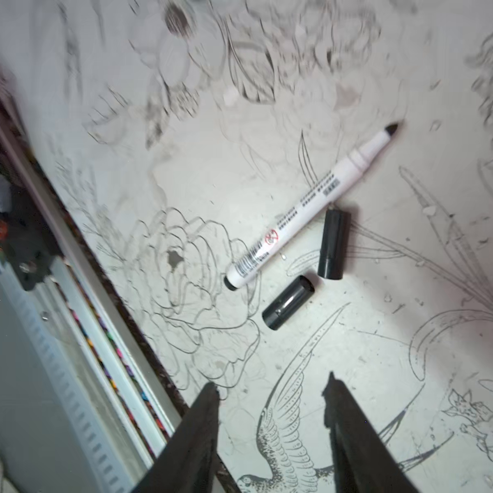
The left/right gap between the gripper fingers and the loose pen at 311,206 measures 2.3 centimetres right.
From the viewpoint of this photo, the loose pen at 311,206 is 14.7 centimetres away.
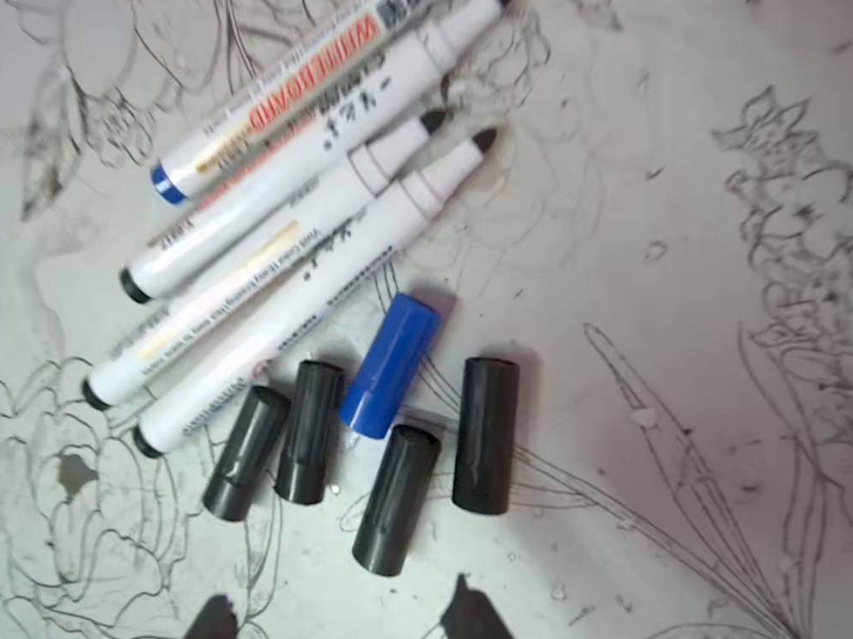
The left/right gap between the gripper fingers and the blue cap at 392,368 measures 1.4 centimetres right.
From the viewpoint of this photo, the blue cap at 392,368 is 14.4 centimetres away.
